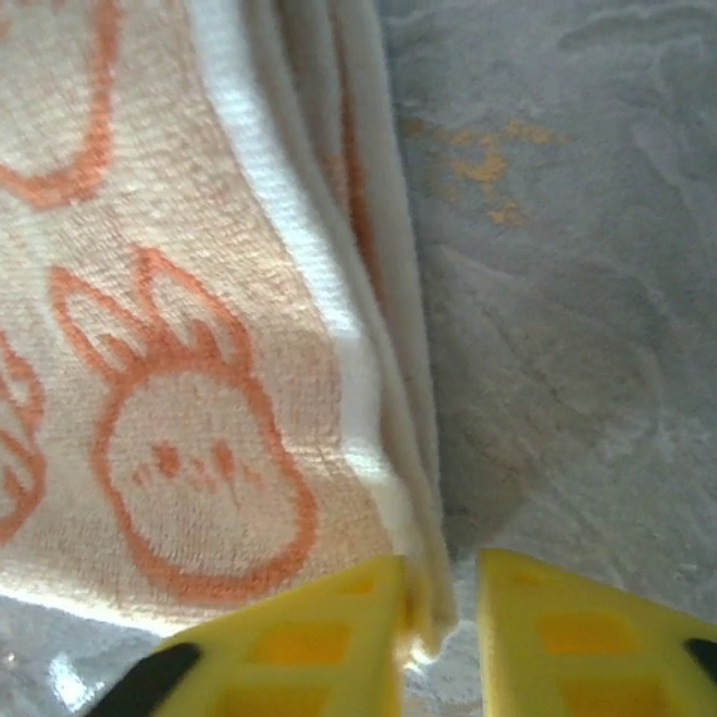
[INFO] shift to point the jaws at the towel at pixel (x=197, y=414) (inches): left: 1.7, up: 0.8
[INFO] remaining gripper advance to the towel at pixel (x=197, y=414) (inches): 0.7
